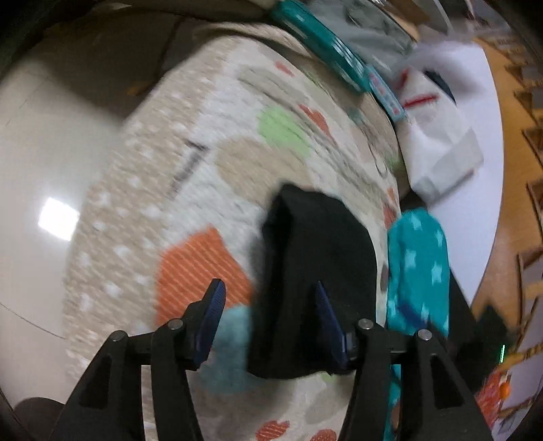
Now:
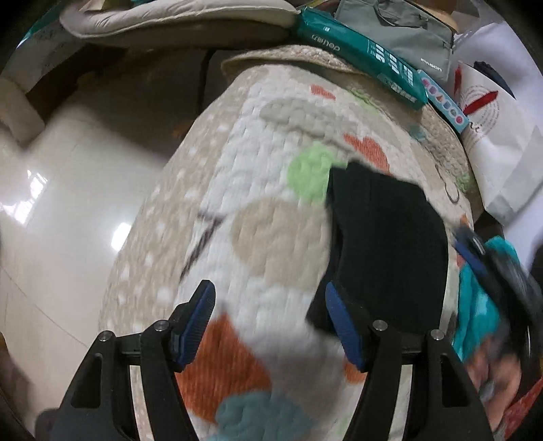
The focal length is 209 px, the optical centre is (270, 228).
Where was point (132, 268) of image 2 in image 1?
[115, 192]
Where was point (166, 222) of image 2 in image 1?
[153, 149]
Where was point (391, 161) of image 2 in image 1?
[333, 132]
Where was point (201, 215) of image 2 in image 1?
[191, 143]
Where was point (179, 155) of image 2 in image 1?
[159, 99]
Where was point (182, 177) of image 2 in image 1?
[168, 114]
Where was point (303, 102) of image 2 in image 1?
[269, 73]
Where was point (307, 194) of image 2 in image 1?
[273, 141]
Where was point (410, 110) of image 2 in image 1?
[352, 96]
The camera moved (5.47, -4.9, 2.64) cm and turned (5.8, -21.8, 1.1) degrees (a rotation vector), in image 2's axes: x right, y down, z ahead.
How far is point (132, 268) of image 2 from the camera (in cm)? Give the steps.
Same point in image 1: (115, 192)
Lens distortion: too large to triangulate
Estimated depth ≈ 16.0 cm
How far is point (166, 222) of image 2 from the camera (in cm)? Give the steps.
Same point in image 1: (153, 149)
Lens distortion: too large to triangulate
Estimated depth ≈ 17.2 cm
